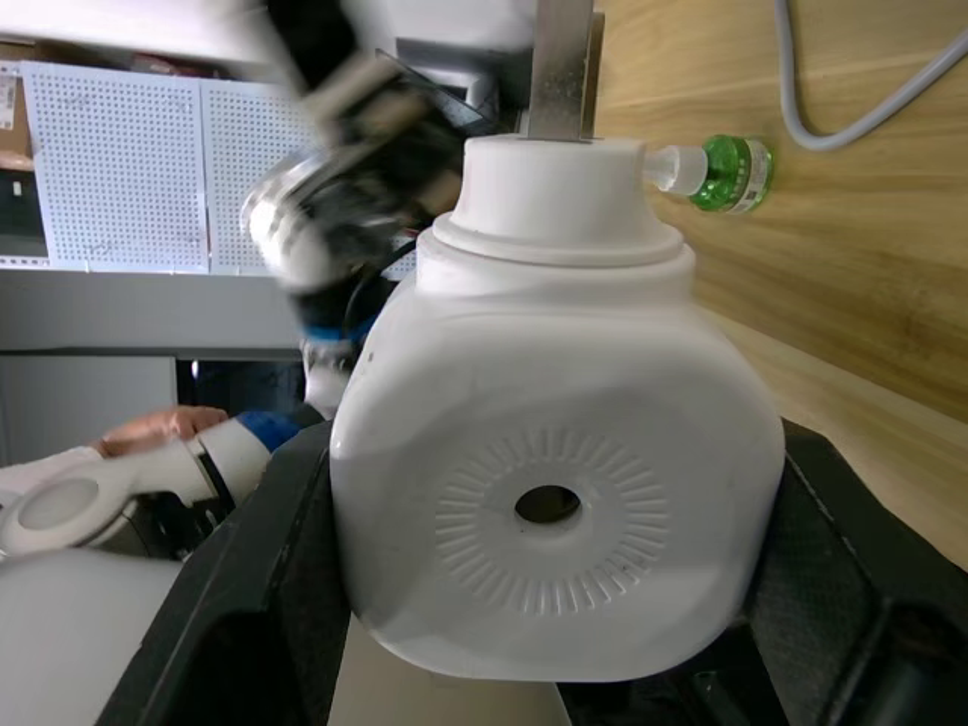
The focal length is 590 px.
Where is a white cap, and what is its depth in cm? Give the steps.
Location: (676, 170)
Opposite edges: (675, 145), (675, 192)
Size in pixels = 192 - 145 = 47 px
Real size ≈ 2.7 cm
Distance = focal length · real size / size in pixels = 590 · 2.7 / 47 = 33.9 cm
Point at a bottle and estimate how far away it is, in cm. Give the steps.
Location: (723, 174)
Opposite edges: (703, 208), (711, 138)
Size in pixels = √((711 - 703)² + (208 - 138)²) = 70 px
Real size ≈ 4.1 cm
Distance = focal length · real size / size in pixels = 590 · 4.1 / 70 = 34.6 cm
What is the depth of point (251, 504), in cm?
7.0
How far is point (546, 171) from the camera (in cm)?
6.7
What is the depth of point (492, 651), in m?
0.083
